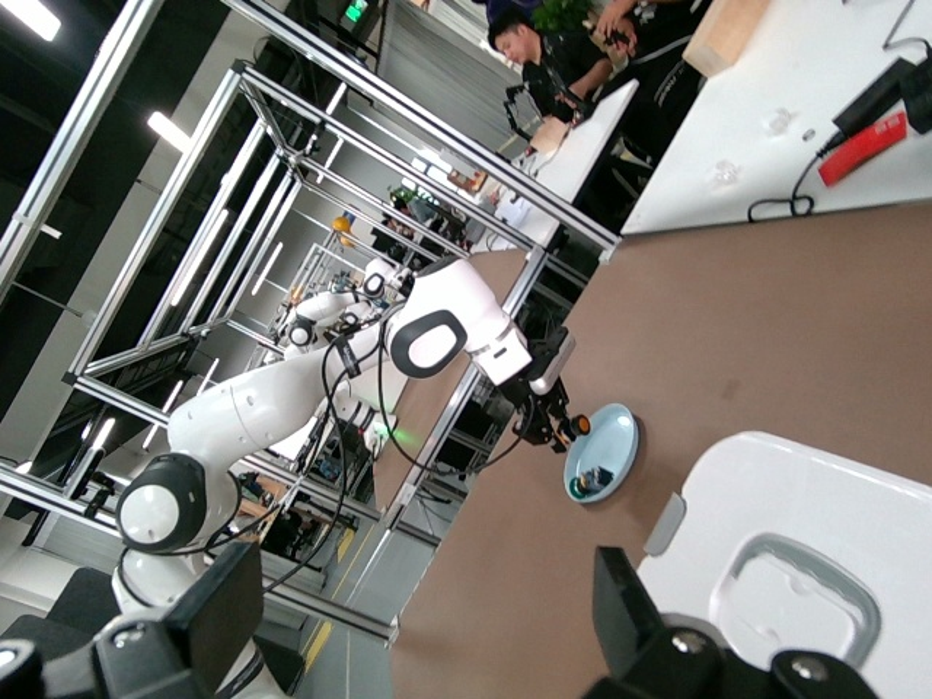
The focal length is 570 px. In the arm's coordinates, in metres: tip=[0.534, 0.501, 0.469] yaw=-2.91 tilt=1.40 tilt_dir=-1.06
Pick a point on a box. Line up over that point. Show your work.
Box: at (794, 570)
Spot straight below the gripper: right of the picture
Gap right in the picture ≈ -0.033 m
Gap up in the picture ≈ 0.176 m
Picture right, in the arm's axes = (cos(yaw), sin(yaw)) = (cos(-2.91), sin(-2.91)) = (-0.973, -0.230)
Picture up, in the arm's axes = (-sin(yaw), cos(yaw)) = (0.230, -0.973)
Move = gap right · picture right + gap up · picture up = -0.033 · (-0.973, -0.230) + 0.176 · (0.230, -0.973) = (0.073, -0.164) m
New position = tip + move = (0.534, 0.501) + (0.073, -0.164) = (0.607, 0.337) m
Distance to move = √(0.073² + (-0.164)²) = 0.180 m
Lined up before moving (within 0.02 m)? 0.180 ≥ 0.02, so no
